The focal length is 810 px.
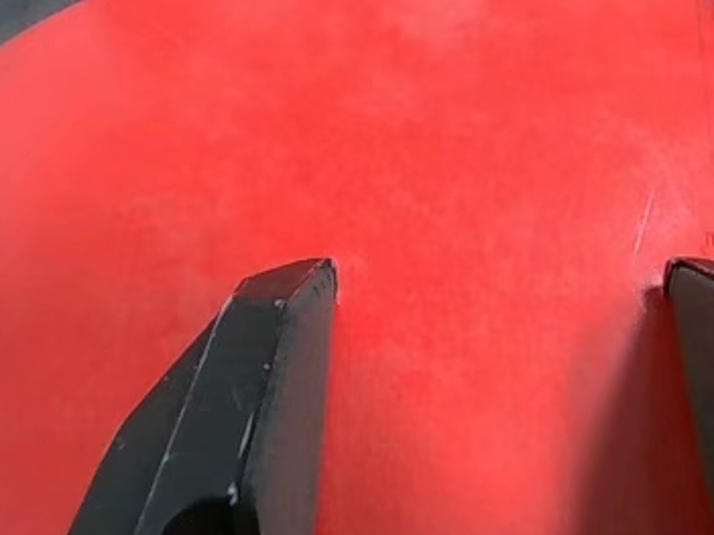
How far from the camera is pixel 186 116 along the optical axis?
128 millimetres

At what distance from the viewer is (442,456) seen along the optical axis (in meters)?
0.10

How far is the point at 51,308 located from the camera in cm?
11.3

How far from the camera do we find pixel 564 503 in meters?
0.10

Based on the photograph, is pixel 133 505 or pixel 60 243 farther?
pixel 60 243

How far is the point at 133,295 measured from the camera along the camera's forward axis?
0.11 metres

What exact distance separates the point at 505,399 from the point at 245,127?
58 millimetres

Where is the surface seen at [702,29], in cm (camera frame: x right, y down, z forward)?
(5.8, -4.0, 12.7)

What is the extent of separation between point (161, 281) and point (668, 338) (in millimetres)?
69

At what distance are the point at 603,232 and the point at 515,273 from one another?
0.01 metres

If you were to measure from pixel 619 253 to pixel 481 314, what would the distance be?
22 mm

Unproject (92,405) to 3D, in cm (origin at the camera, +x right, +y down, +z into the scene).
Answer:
(-3.3, 1.7, 10.6)

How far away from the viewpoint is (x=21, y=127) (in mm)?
128

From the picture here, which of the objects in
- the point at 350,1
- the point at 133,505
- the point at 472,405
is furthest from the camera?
the point at 350,1

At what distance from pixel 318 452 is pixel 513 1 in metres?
0.09

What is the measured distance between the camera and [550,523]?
9.4 centimetres

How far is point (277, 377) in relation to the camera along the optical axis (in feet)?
0.24

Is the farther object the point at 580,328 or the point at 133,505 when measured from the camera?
the point at 580,328

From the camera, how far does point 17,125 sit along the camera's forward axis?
129 millimetres

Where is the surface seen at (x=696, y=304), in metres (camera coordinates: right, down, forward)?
(0.041, 0.005, 0.095)

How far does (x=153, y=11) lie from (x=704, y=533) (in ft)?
0.38

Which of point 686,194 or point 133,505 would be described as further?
point 686,194

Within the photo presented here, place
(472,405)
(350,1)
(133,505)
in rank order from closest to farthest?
(133,505) → (472,405) → (350,1)
